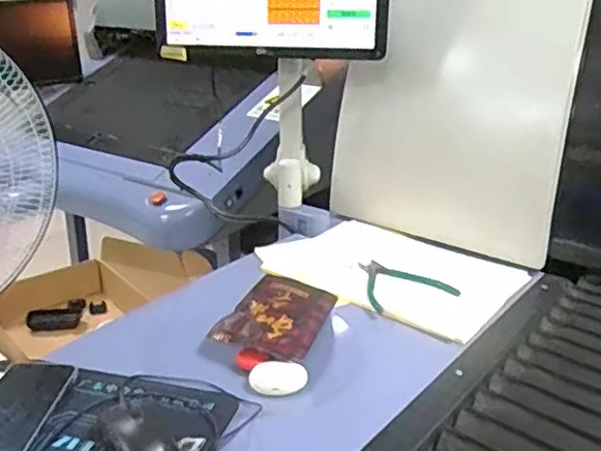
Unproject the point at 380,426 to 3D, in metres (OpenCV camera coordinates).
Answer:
(0.077, 0.196, 0.625)

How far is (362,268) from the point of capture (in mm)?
926

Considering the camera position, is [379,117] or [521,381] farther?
[379,117]

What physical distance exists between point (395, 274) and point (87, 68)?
1990 millimetres

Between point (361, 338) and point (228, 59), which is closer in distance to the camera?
point (361, 338)

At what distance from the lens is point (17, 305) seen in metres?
1.28

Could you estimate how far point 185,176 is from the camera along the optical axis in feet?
5.04

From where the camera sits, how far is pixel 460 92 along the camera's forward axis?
985mm

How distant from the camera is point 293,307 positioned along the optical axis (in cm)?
81.0

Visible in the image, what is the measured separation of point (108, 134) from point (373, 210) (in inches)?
47.44

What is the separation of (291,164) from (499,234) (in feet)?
1.15

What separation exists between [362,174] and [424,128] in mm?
130

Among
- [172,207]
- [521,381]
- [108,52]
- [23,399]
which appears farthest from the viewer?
[108,52]

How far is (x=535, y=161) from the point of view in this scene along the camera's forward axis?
0.93m

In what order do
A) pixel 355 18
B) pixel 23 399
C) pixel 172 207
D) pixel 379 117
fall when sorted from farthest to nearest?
1. pixel 172 207
2. pixel 379 117
3. pixel 355 18
4. pixel 23 399

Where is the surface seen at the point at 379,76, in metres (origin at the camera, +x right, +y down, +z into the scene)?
(0.127, -0.242, 1.029)

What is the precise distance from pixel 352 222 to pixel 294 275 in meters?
0.21

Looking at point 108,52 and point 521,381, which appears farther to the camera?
point 108,52

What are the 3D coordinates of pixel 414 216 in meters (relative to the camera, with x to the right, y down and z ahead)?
(0.186, -0.015, 1.048)

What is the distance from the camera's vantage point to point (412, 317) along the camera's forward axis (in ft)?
2.62

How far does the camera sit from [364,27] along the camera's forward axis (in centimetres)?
93.7

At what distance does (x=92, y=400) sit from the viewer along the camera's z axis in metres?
0.63

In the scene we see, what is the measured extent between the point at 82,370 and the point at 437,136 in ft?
2.10
